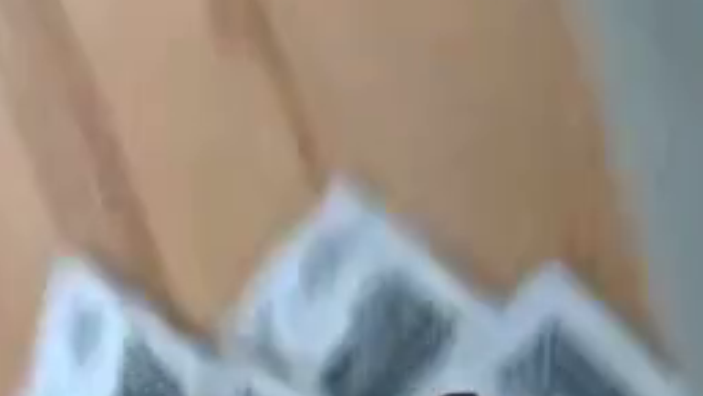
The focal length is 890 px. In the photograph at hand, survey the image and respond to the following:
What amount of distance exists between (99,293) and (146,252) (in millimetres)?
16

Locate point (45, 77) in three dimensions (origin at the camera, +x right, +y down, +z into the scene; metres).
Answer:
(-0.070, -0.028, 0.235)

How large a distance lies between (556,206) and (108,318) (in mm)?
116

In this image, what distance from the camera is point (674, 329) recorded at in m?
0.188

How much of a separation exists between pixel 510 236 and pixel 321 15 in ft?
0.213

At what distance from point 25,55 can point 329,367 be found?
0.338 ft

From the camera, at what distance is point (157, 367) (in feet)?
0.761

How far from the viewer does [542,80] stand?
191 mm

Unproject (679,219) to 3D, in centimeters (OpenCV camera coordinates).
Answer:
(7.1, 0.4, 18.4)

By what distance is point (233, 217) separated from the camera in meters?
0.223

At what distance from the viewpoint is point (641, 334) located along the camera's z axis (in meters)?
0.191

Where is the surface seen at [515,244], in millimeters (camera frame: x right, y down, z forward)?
(37, 10, 199)

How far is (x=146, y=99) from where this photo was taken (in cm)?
22.6

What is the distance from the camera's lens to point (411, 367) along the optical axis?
0.688 ft

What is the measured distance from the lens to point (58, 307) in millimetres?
242

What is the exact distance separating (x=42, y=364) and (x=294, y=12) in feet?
0.371

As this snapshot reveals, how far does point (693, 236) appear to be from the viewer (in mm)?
183

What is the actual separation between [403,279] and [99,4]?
0.311 ft
